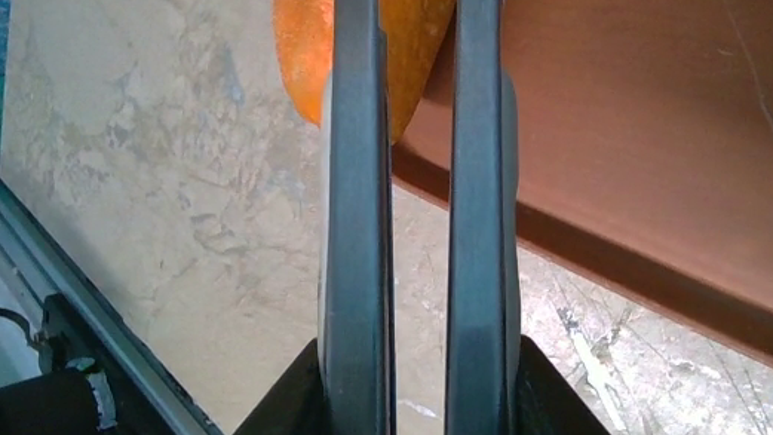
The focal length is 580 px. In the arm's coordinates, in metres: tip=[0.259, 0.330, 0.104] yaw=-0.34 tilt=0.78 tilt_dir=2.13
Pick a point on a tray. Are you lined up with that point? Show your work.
Tray: at (680, 37)
Spot straight below the gripper: (605, 278)
Offset right in the image ≈ 0.017 m
Offset up in the image ≈ 0.065 m
Image right, in the arm's axes = (cos(yaw), sin(yaw)) = (cos(-0.34), sin(-0.34)) = (0.943, -0.333)
Image up, in the arm's axes = (-sin(yaw), cos(yaw)) = (0.333, 0.943)
Move = offset right × image right + offset up × image up = 0.017 × (0.943, -0.333) + 0.065 × (0.333, 0.943) = (0.038, 0.056) m
New position = tip + move = (0.259, 0.330) + (0.038, 0.056) = (0.297, 0.386) m
Length of the move = √(0.038² + 0.056²) = 0.068 m
Lined up (within 0.02 m)? 0.068 ≥ 0.02, so no
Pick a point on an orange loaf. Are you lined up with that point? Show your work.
Orange loaf: at (306, 23)
Spot straight below the gripper: (605, 278)
Offset right in the image ≈ -0.057 m
Offset up in the image ≈ 0.069 m
Image right, in the arm's axes = (cos(yaw), sin(yaw)) = (cos(-0.34), sin(-0.34)) = (0.943, -0.333)
Image up, in the arm's axes = (-sin(yaw), cos(yaw)) = (0.333, 0.943)
Move = offset right × image right + offset up × image up = -0.057 × (0.943, -0.333) + 0.069 × (0.333, 0.943) = (-0.031, 0.084) m
New position = tip + move = (0.259, 0.330) + (-0.031, 0.084) = (0.228, 0.414) m
Length of the move = √((-0.031)² + 0.084²) = 0.090 m
Lined up (within 0.02 m)? 0.090 ≥ 0.02, so no
